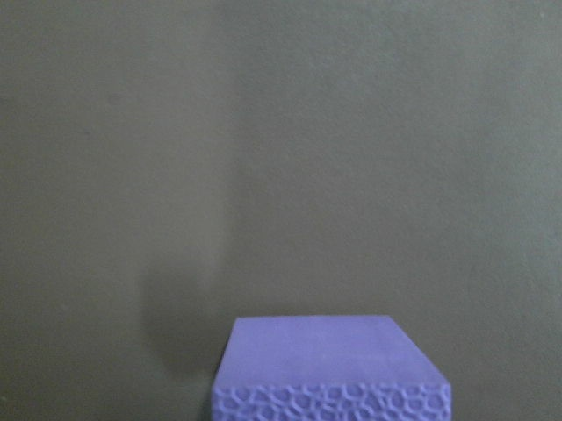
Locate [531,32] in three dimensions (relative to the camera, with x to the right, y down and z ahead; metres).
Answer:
(0.108, -0.077, 0.176)

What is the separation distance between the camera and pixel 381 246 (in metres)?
0.175

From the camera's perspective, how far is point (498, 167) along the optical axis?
0.576 ft

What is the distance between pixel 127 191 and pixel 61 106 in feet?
0.152

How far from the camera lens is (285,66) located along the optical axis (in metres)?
0.175

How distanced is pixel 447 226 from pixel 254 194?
0.277ft

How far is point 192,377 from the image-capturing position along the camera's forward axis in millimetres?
174

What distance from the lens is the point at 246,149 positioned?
0.175 meters

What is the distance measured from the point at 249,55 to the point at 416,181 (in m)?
0.090

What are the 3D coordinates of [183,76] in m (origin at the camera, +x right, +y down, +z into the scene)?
(-0.042, -0.057, 0.175)

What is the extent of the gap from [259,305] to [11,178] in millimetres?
120

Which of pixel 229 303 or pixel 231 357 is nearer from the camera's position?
pixel 231 357

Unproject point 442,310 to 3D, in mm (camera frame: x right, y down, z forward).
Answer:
(69, 44, 175)

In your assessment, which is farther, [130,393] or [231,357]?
[130,393]

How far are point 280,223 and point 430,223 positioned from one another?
6.5cm

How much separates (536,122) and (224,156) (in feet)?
0.446

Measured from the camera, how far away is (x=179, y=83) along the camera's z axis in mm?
175

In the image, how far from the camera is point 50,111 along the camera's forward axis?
174 mm

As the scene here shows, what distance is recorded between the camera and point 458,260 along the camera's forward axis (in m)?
0.175

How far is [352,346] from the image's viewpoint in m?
0.136
